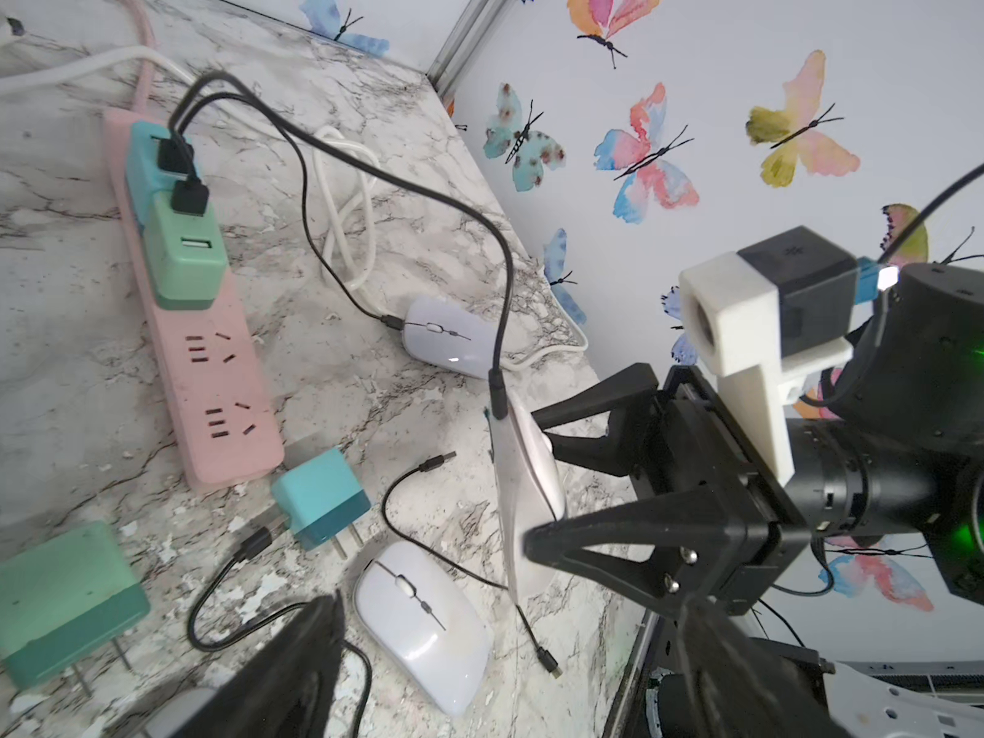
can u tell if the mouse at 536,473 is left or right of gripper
right
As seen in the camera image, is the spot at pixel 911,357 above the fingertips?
yes
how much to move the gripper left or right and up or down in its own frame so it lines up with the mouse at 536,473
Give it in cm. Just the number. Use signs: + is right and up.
(1.3, -2.2)
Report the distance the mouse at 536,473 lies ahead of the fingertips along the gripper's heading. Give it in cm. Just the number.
7.2
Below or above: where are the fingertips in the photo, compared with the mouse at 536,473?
below
